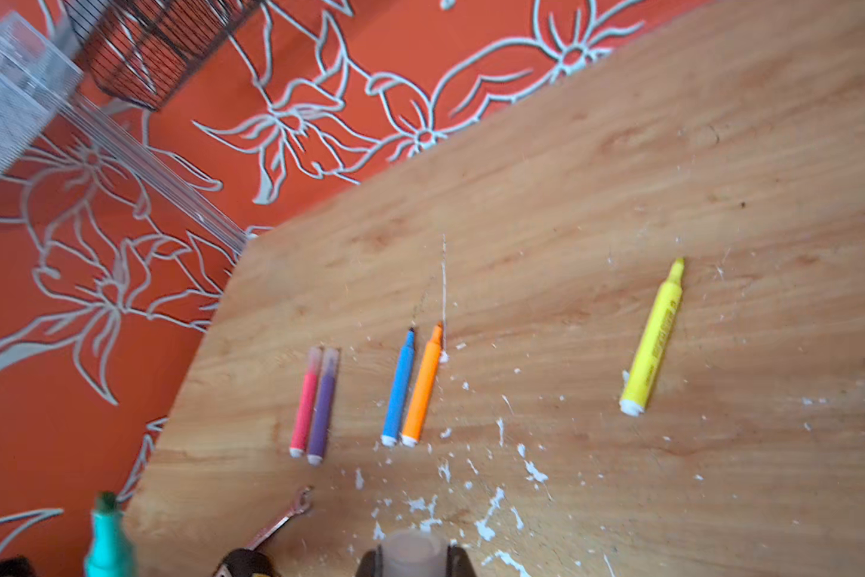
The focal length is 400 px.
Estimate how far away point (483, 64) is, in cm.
55.3
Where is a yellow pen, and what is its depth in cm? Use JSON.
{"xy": [653, 339], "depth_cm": 28.5}
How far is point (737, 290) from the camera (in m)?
0.281
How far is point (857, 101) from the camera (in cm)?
29.5
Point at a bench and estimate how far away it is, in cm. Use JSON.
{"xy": [724, 148], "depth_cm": 33.8}
